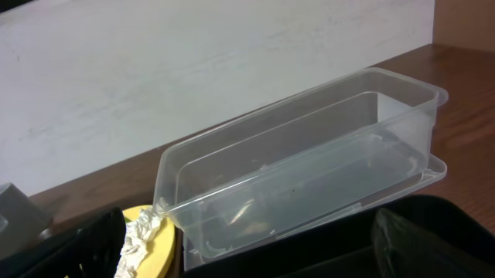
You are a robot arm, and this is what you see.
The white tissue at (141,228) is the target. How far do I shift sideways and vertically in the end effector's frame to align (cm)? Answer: left 14.4 centimetres, down 18.7 centimetres
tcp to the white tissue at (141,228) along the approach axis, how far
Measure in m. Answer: 0.189 metres
